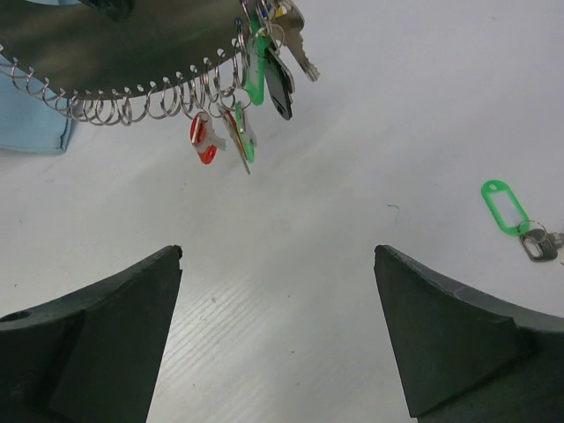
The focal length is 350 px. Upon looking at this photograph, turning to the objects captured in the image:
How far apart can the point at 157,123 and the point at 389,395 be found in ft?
0.986

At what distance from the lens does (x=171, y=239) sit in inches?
11.05

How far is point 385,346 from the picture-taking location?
235 mm

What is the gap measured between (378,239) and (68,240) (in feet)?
0.842

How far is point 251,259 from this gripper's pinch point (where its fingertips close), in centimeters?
12.2

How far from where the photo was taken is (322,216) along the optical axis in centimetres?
27.8

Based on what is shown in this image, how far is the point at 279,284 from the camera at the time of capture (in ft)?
0.848

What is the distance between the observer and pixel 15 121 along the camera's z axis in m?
0.329

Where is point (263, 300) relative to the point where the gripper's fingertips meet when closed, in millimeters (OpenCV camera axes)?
(-12, 48, 105)

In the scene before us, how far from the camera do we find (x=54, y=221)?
29.7cm

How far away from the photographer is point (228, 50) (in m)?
0.168

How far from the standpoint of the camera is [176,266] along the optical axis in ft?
0.464

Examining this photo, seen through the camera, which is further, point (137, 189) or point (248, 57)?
point (137, 189)

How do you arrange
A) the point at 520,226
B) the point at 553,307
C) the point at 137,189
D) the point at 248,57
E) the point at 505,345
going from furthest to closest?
the point at 137,189, the point at 520,226, the point at 553,307, the point at 248,57, the point at 505,345

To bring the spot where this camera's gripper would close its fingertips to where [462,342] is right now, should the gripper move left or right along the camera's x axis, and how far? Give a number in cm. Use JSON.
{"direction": "right", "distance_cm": 4.3}

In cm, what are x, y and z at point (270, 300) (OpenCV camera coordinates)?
(-0.8, 6.5, 25.4)

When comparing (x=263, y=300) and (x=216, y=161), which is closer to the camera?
(x=263, y=300)

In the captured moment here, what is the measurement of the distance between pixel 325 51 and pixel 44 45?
25.4 centimetres

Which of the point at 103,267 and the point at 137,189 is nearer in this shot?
the point at 103,267

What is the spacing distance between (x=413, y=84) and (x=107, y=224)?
306 millimetres

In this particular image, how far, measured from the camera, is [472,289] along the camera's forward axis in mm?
92

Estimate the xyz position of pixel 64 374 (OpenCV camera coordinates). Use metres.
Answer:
(-0.044, 0.033, 0.069)

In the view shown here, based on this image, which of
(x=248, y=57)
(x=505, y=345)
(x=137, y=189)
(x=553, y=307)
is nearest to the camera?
(x=505, y=345)

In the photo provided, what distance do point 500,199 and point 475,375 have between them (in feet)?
0.792

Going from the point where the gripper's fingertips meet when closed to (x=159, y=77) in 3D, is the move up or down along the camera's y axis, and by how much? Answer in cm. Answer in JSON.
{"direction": "up", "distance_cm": 8.9}

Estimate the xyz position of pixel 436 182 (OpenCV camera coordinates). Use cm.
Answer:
(12.7, -2.5, 28.2)

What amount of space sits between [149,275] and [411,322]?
8.5 cm
